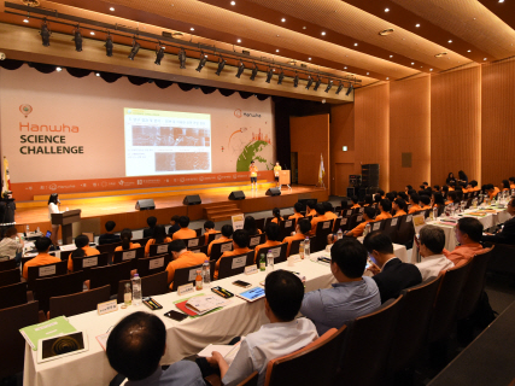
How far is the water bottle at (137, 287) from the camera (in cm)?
230.9
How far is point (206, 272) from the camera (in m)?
2.66
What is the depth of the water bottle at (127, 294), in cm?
229.1
